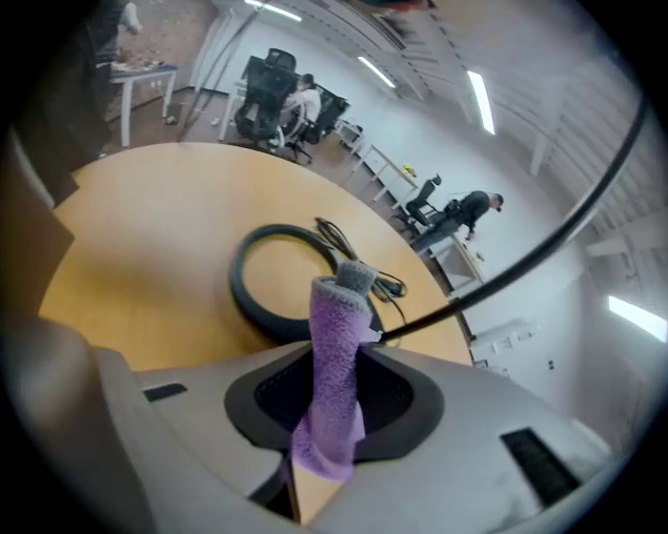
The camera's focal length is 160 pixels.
Operator: Tell which is farther away: the cloth at 337,366 or the surface at 244,130.
(1) the surface at 244,130
(2) the cloth at 337,366
Robot: (1)
Operator: Distance of the surface at 251,266 from the lens?
(1) 16.6 cm
(2) 32.6 cm
(3) 64.3 cm
(4) 8.4 cm
Robot: (1)
Operator: Depth estimate for the surface at 241,268, please.
(1) 14.8 cm
(2) 8.2 cm
Robot: (1)
Operator: Could you check if the surface at 328,365 is closer to the camera than 15 cm?
(1) No
(2) Yes
Robot: (2)
